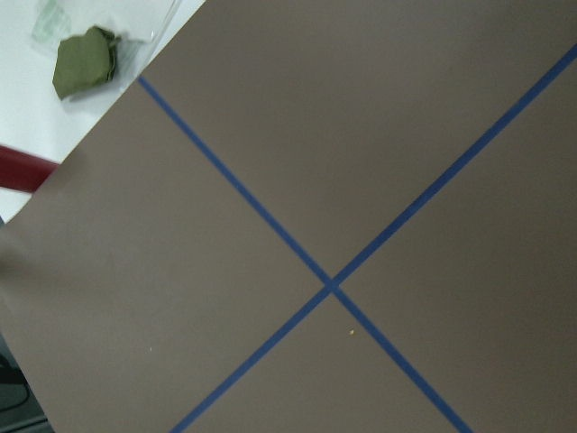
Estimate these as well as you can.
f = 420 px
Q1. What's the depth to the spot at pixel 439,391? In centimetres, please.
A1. 40.5

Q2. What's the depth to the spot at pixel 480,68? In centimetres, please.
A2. 43.8

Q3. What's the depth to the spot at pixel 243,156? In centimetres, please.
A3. 51.4

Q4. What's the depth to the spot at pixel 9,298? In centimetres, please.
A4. 60.1

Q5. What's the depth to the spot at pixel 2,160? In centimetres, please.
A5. 57.9

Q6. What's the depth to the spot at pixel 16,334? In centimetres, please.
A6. 58.7

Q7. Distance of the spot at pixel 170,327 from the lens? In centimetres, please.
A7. 50.9

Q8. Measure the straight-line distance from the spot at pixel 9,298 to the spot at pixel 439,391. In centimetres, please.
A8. 58.5

